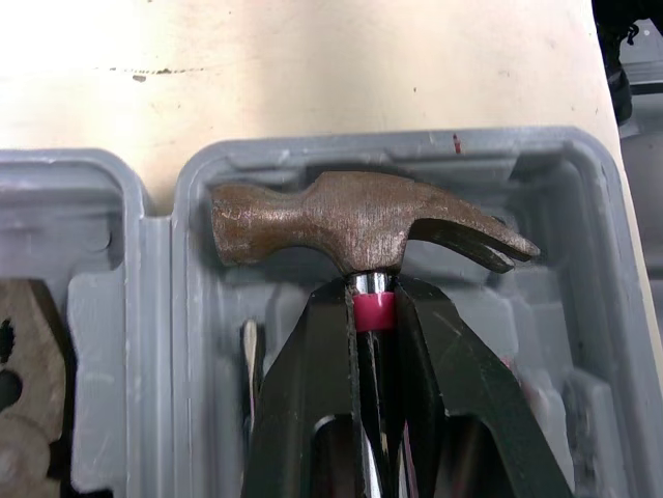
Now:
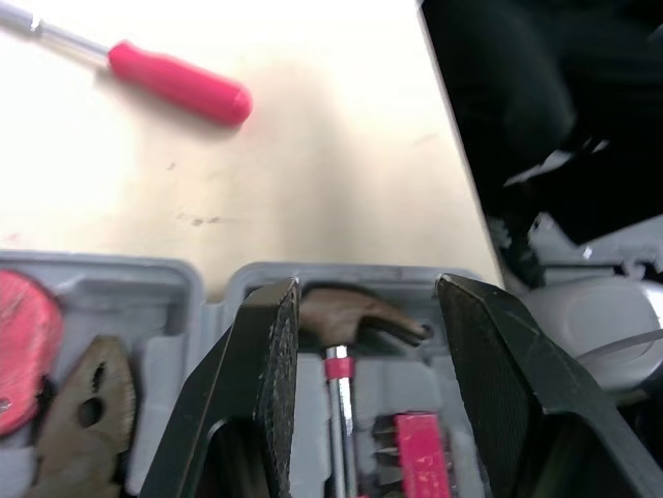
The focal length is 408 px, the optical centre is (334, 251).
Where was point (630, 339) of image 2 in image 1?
out of view
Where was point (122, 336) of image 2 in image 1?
[39, 272]
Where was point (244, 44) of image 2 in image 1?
out of view
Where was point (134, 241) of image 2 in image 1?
[43, 118]
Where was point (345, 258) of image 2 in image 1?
[369, 120]
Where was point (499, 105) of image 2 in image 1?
out of view
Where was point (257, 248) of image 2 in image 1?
[230, 113]
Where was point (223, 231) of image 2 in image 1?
[175, 90]
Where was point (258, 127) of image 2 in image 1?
out of view
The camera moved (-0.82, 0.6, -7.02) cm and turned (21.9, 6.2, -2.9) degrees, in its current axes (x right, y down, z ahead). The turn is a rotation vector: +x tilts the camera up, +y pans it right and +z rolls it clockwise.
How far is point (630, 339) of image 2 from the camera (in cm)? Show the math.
Match in image 1: out of view, so can't triangulate
Depth by eye ≈ 27.3 cm
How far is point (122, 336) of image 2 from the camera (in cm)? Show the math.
Match in image 1: (39, 272)
Lens distortion: too large to triangulate
Depth by eye ≈ 16.1 cm
